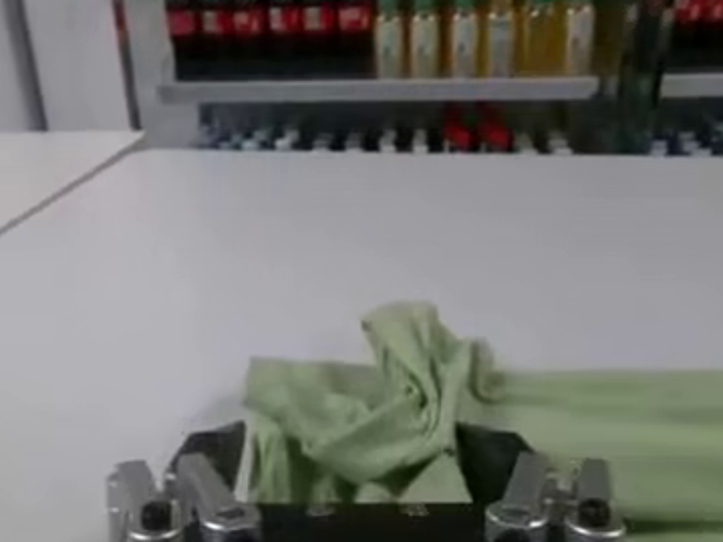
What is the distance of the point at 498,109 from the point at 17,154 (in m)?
1.155

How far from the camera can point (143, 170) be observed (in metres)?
0.568

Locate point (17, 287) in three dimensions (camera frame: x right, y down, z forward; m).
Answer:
(-0.199, 0.009, 0.369)

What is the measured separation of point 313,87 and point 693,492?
1.214m

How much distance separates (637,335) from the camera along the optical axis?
1.061ft

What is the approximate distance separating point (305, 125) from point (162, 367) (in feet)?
4.451

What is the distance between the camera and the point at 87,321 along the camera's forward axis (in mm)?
334

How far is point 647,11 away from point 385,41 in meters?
0.464

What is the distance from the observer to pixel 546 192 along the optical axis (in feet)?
1.643

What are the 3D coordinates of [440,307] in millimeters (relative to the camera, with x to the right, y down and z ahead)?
(40, 19, 347)

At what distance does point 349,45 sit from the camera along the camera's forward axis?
134.6 cm

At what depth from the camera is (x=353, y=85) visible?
132.9cm

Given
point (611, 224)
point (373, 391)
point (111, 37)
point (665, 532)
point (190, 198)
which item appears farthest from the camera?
point (111, 37)

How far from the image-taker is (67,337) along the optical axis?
31.9 cm

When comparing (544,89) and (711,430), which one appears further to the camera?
(544,89)

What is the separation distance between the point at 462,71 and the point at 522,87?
121 mm

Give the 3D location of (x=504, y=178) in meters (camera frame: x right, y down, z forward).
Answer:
(0.111, -0.072, 0.531)

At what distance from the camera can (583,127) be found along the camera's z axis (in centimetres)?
143.0

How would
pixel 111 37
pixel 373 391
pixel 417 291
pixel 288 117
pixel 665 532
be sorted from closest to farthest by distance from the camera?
pixel 665 532
pixel 373 391
pixel 417 291
pixel 288 117
pixel 111 37

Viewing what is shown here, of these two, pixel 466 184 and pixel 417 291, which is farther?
pixel 466 184

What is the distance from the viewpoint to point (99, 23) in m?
2.038

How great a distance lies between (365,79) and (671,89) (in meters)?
0.577
